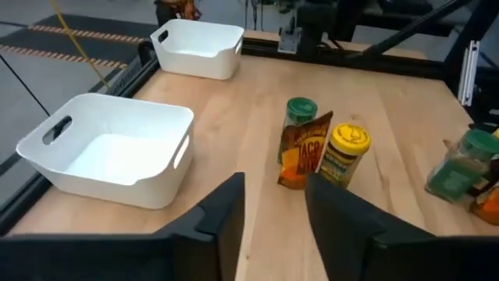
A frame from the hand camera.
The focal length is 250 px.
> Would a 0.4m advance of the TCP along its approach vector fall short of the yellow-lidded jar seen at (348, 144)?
No
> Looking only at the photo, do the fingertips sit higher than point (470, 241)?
Yes
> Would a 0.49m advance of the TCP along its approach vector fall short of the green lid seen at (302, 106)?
No
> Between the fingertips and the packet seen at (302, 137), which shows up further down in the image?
The fingertips
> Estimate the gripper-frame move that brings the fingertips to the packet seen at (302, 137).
Right by 0.054m, down by 0.048m, forward by 0.210m
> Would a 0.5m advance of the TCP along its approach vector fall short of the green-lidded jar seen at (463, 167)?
No
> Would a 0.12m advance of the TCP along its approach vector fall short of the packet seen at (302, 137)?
Yes
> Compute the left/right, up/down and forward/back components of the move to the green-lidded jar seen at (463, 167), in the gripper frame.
Right by 0.277m, down by 0.091m, forward by 0.213m
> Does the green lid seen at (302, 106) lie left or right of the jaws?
Right
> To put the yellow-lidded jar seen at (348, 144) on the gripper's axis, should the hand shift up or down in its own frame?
Down
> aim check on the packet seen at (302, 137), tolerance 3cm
No
